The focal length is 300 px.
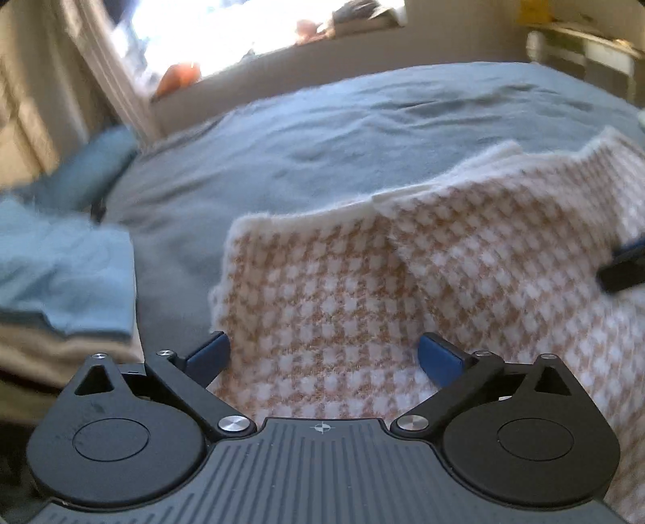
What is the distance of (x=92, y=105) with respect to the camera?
3.223 feet

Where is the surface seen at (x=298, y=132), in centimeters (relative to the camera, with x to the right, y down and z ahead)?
(-4.1, -22.1, 47.0)

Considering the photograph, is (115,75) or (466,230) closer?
(466,230)

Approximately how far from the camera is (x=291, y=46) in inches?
47.04

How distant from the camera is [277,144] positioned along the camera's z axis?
17.76 inches

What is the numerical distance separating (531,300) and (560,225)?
2.29 inches

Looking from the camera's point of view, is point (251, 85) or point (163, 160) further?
point (251, 85)

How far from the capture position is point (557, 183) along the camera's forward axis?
0.154 metres

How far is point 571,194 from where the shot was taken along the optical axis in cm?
14.7

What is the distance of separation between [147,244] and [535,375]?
40.2 cm

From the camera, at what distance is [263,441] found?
56mm

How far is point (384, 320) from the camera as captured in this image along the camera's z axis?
0.144 meters

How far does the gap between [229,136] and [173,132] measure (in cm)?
108.7

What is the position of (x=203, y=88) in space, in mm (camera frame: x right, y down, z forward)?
(-612, -906, 1268)

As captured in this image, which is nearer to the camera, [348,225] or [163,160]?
[348,225]

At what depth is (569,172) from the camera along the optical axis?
0.525ft

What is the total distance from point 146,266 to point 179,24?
222.9 cm

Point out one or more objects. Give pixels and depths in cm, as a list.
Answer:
- tan-and-white houndstooth knit garment (343, 290): 15.9 cm
- blue-grey bed cover (323, 133): 43.9 cm
